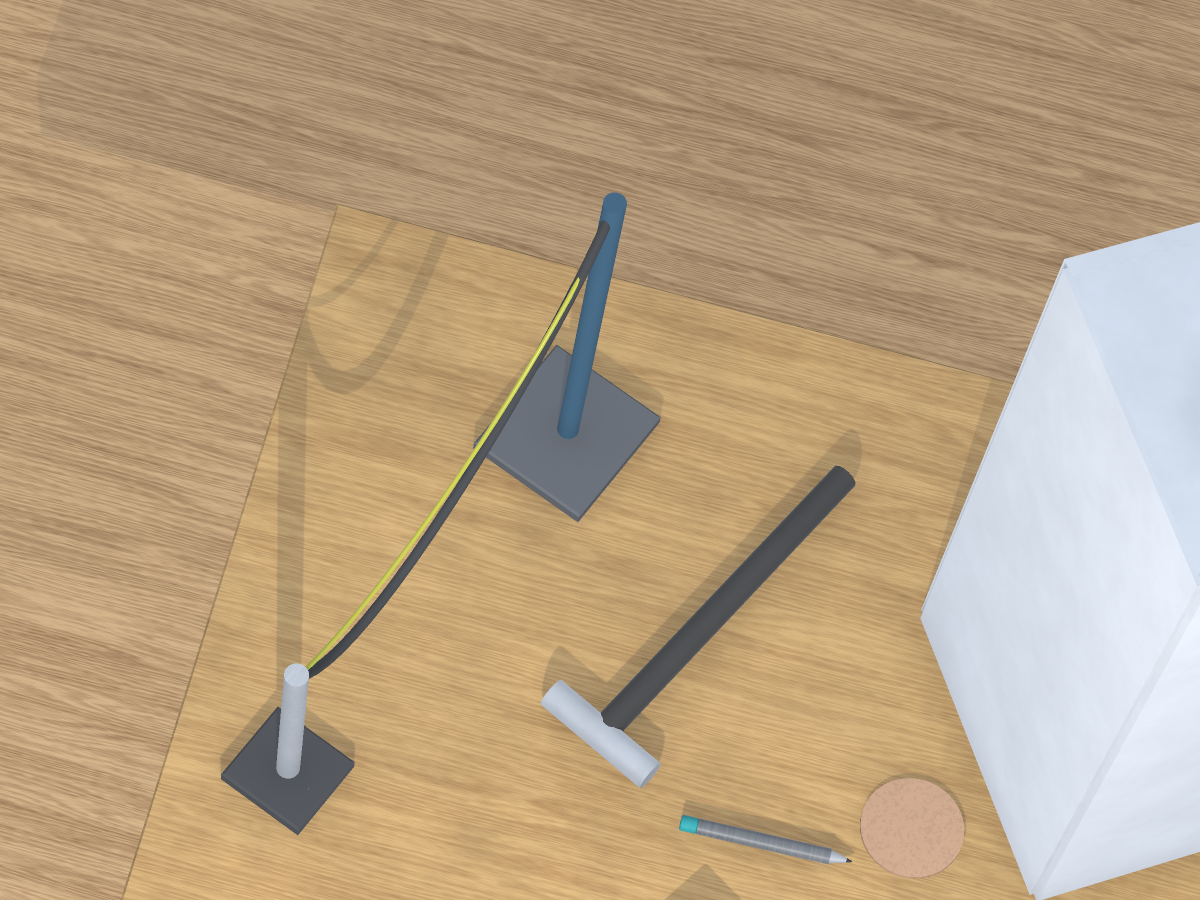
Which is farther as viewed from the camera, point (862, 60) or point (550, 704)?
point (862, 60)

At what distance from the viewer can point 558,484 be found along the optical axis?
3935mm

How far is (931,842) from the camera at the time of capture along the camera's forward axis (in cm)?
384.2

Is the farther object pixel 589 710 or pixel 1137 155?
pixel 1137 155

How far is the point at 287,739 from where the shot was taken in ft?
12.208

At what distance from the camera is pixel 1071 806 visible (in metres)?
3.659

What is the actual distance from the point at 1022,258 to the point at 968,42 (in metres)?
0.274

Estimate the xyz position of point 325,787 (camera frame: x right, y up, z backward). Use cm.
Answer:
(-22.7, -27.9, -380.1)

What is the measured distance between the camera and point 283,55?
5080mm

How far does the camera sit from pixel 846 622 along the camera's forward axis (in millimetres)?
3923

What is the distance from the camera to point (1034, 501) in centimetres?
354.2

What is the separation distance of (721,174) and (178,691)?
0.853 metres

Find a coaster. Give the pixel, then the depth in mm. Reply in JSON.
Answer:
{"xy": [912, 828], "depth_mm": 3846}

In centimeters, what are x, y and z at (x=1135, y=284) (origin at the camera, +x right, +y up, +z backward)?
(38.8, 12.0, -333.4)

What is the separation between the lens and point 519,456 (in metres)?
3.942

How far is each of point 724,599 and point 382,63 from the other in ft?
4.466

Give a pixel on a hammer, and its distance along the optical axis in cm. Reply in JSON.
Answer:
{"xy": [690, 639], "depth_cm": 387.5}

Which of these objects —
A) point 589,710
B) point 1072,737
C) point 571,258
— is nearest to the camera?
point 1072,737

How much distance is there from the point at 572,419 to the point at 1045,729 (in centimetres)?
51.6
